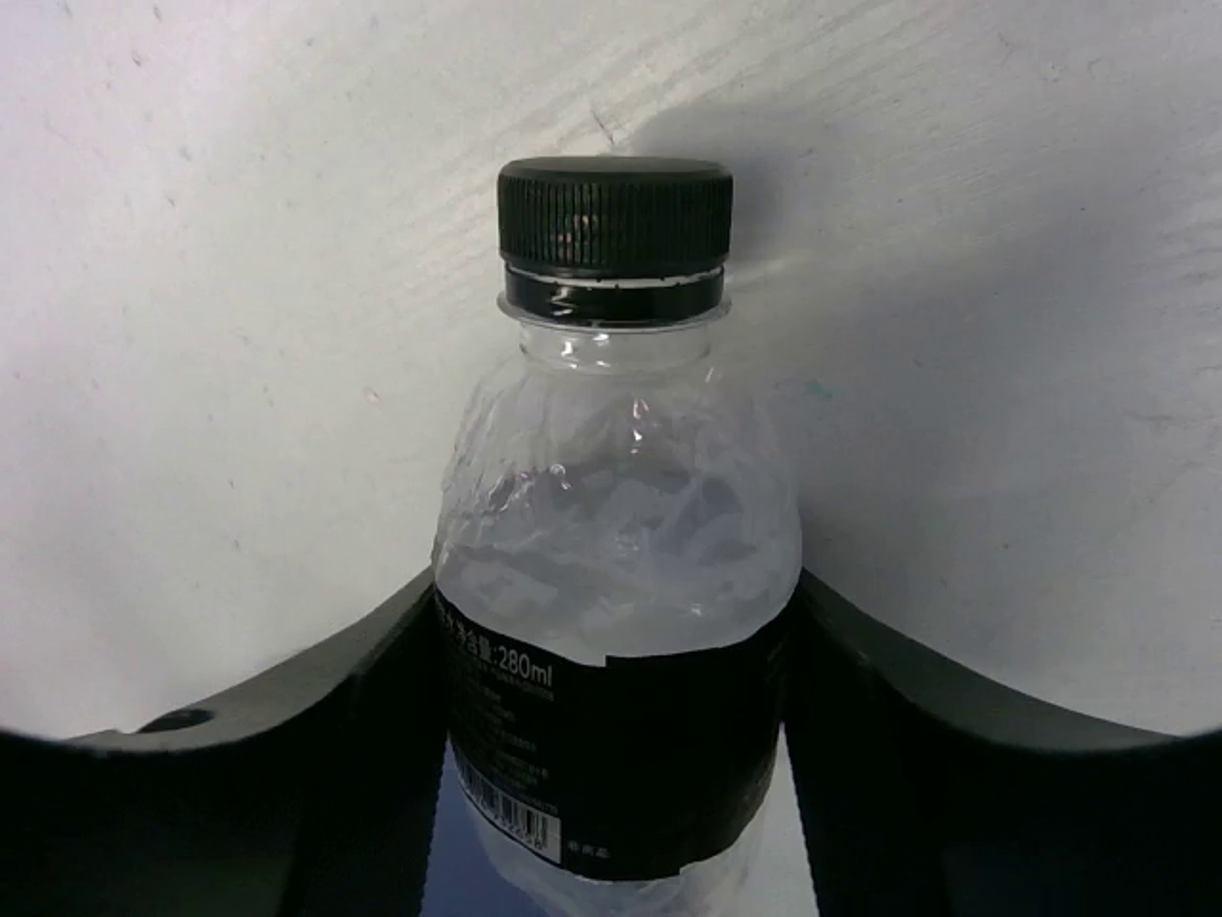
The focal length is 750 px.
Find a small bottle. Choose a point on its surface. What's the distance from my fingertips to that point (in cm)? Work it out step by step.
Where the fingertips would meet: at (619, 561), depth ≈ 14.9 cm
Small bottle: at (617, 554), depth ≈ 10.1 cm
Ahead = object depth - fingertip depth = 10.1 - 14.9 = -4.8 cm
Right of the fingertips ≈ 0.0 cm
Down from the fingertips ≈ -0.7 cm
Straight-line distance = sqrt(ahead^2 + right^2 + down^2) = sqrt((-4.8)^2 + 0.0^2 + (-0.7)^2) = 4.9 cm
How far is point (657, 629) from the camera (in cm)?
10.2
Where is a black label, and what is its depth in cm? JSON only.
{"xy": [625, 768], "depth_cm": 11.0}
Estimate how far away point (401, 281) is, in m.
0.156
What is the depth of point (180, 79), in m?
0.154
